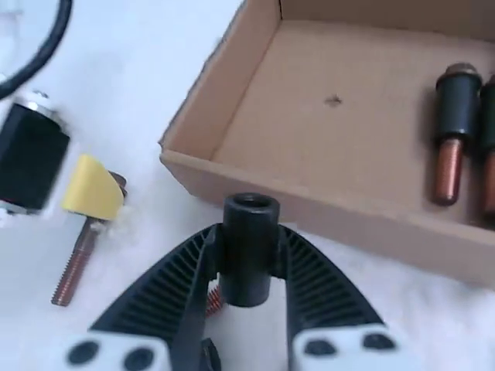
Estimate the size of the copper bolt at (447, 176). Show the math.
Real span ≈ 3.3 cm
Endpoints: (444, 204), (452, 138)
Apparent span = √((452 − 444)² + (204 − 138)²) = 66 px
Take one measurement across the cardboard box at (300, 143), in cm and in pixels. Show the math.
Real span ≈ 13.8 cm
Endpoints: (161, 143), (431, 143)
Apparent span = 431 − 161 = 270 px
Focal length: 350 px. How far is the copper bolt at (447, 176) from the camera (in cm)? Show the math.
Depth = focal length × real span / apparent span = 350 × 3.3 / 66 = 17.5 cm
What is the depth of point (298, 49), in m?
0.234
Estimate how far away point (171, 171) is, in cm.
17.6
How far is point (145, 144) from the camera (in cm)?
22.8
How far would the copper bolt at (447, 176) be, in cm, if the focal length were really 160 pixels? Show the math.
Depth = focal length × real span / apparent span = 160 × 3.3 / 66 = 8.0 cm
